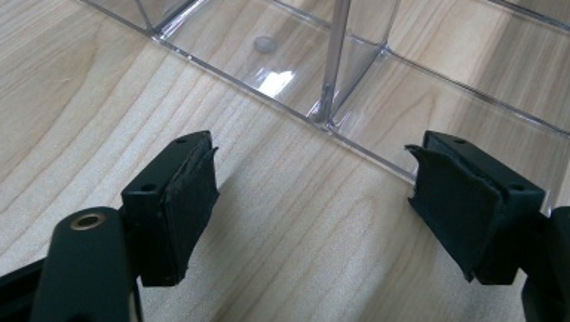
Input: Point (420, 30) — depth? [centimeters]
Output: about 13.8 cm
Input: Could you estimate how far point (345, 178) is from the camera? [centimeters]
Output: about 10.8 cm
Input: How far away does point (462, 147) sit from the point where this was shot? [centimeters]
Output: about 8.0 cm
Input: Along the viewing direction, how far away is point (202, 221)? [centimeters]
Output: about 8.6 cm
